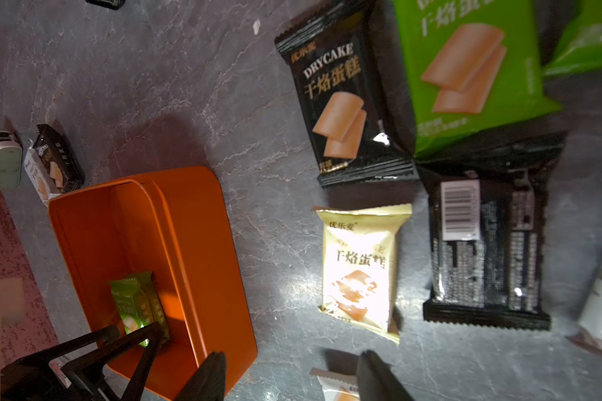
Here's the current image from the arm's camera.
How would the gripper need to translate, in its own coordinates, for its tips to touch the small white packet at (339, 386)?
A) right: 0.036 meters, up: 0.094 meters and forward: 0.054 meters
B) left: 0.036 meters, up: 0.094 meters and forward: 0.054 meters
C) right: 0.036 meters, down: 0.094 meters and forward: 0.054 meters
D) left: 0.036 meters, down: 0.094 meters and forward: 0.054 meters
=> C)
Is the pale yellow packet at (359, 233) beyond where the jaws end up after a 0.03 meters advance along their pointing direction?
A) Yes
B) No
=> A)
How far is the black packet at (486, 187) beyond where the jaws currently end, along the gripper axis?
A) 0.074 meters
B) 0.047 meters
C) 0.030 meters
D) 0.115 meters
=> B)
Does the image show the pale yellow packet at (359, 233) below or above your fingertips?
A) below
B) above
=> B)
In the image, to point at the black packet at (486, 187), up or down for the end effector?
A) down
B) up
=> B)
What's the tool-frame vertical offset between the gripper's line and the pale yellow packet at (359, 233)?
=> Up: 0.017 meters
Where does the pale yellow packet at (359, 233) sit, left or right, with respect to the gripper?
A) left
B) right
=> B)
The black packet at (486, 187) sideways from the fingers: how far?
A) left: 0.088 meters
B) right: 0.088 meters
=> B)
